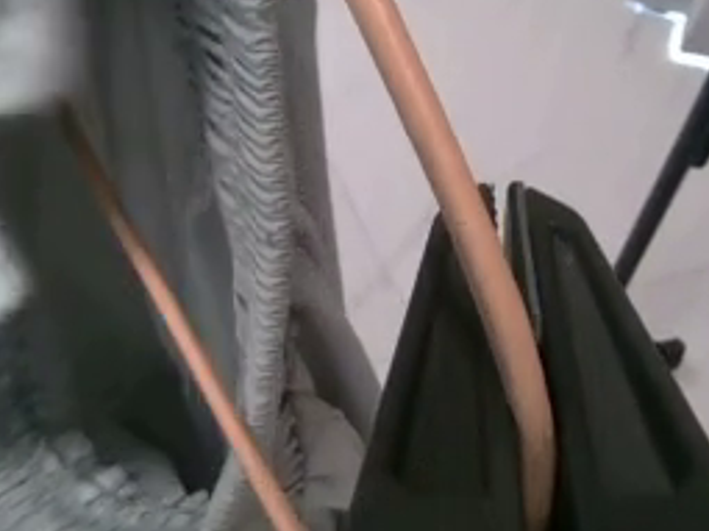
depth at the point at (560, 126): 158.2cm.
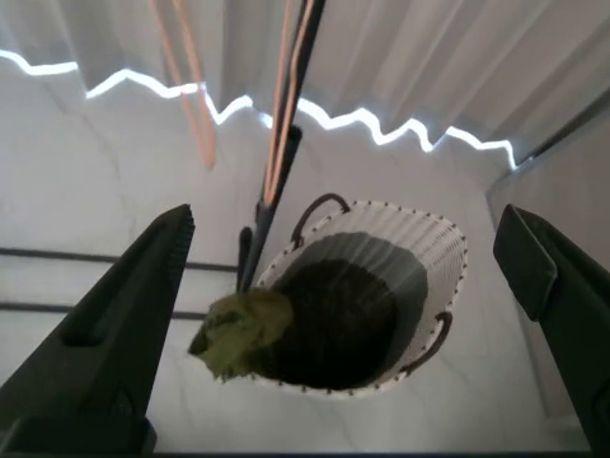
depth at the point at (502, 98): 137.4cm.
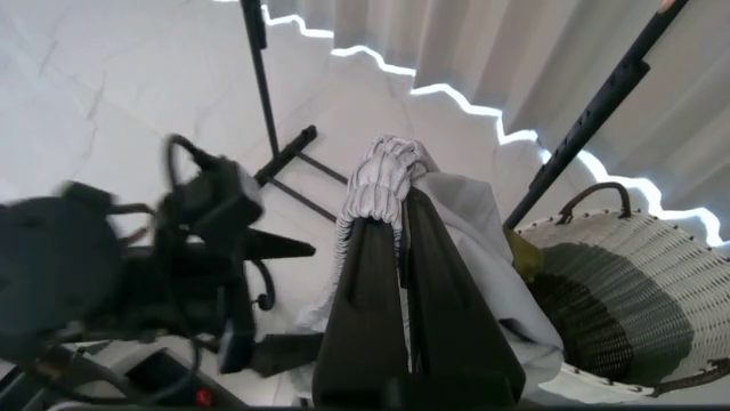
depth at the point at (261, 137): 134.1cm.
